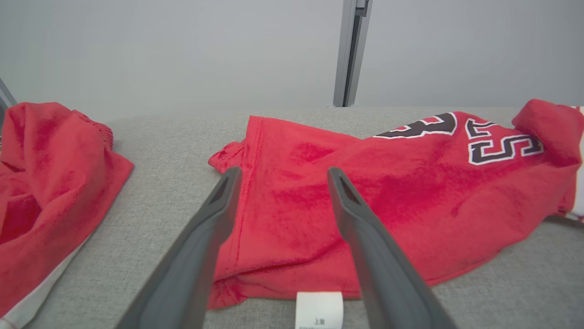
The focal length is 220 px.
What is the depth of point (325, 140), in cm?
23.3
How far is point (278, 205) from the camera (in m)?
0.171
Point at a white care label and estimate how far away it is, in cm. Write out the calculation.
Position in the image: (319, 305)
Edges: (295, 310), (343, 310)
Size in pixels = 343 - 295 = 48 px
Actual size: about 2.6 cm
Depth = focal length * actual size / size in pixels = 220 * 2.6 / 48 = 11.9 cm
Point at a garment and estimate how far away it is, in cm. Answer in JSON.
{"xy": [461, 179], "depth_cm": 18.5}
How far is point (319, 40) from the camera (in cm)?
56.0
